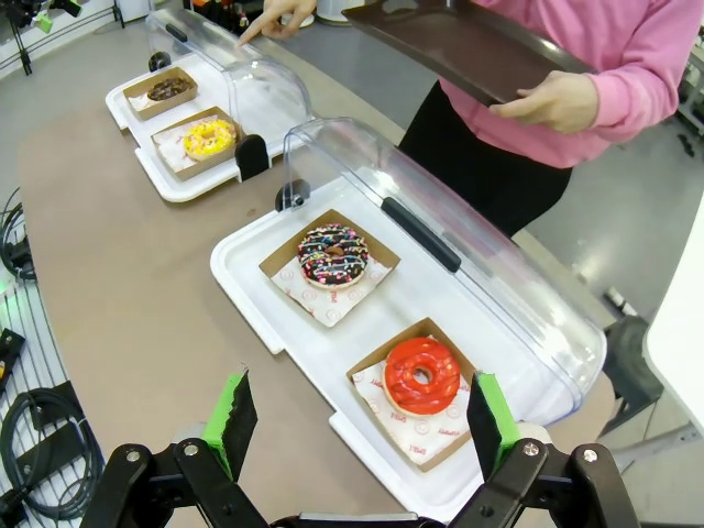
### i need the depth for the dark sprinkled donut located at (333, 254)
51.9cm

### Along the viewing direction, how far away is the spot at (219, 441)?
9.6cm

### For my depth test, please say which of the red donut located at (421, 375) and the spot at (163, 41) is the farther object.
The spot at (163, 41)

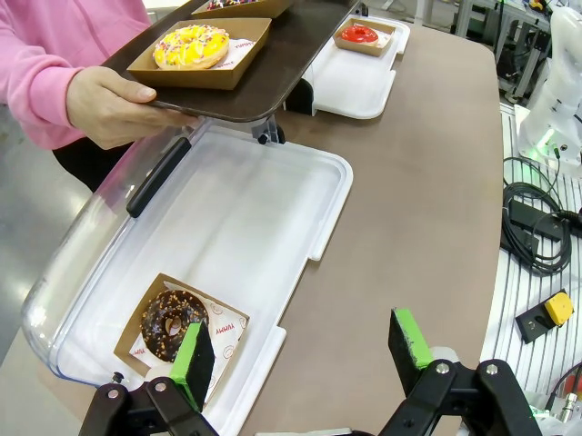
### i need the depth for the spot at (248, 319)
38.7cm

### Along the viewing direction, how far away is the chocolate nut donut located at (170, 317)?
38.4cm

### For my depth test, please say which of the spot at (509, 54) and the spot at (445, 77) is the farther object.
The spot at (509, 54)

